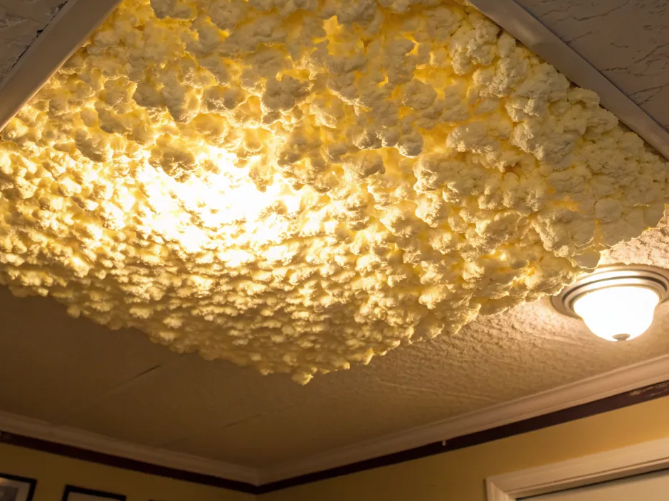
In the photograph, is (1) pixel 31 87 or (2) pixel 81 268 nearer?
(1) pixel 31 87

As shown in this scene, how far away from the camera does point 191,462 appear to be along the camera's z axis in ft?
12.6

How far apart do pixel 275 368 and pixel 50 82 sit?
1.27m

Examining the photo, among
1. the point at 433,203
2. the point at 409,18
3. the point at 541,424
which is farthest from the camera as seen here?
the point at 541,424

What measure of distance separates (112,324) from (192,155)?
899mm

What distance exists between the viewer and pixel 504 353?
2417 millimetres

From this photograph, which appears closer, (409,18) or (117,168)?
(409,18)

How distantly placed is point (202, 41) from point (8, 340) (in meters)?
1.88

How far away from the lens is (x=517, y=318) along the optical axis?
2.15 meters

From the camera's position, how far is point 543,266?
5.12 ft

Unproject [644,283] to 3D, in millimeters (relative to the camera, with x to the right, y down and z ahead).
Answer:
(958, 101, 1881)

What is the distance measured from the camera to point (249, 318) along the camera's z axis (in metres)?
1.98

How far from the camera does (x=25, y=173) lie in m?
1.49

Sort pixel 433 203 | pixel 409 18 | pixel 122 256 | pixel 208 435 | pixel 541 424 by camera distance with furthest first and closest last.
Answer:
pixel 208 435
pixel 541 424
pixel 122 256
pixel 433 203
pixel 409 18

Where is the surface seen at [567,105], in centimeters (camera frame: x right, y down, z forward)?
(47, -29, 124)

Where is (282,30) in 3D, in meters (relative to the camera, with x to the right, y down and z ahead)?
(-0.09, -0.39, 1.10)

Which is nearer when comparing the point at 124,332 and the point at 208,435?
the point at 124,332

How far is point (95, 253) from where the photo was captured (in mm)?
1708

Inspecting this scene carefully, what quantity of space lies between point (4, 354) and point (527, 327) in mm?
2110

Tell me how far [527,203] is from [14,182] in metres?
1.21

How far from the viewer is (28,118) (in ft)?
4.53

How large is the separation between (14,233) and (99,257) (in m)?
0.22

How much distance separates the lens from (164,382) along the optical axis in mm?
2806
